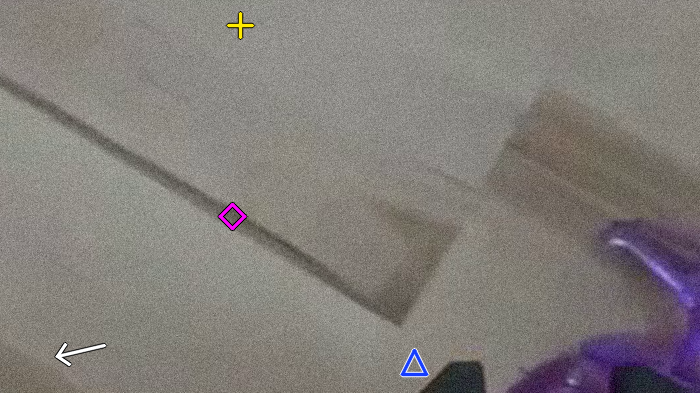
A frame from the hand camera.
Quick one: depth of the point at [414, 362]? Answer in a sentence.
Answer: It's 5.1 inches away.
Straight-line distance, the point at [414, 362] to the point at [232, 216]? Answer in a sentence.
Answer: I'd say 1.4 inches.
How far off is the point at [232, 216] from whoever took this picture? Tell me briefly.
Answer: Somewhere near 5.4 inches.
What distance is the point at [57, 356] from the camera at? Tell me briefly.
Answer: Depth: 5.5 inches.
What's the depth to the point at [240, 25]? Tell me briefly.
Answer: Estimated at 5.6 inches.
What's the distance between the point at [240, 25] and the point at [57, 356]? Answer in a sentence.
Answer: The distance is about 2.3 inches.
